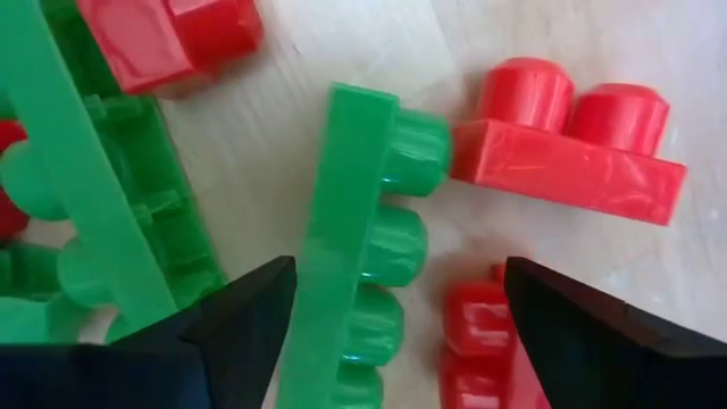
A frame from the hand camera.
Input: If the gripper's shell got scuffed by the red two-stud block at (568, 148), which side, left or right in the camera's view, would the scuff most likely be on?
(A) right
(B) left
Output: A
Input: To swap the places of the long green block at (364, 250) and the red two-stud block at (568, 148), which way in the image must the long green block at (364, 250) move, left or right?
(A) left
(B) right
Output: B
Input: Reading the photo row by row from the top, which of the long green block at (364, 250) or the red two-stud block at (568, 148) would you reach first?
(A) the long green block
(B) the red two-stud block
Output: B
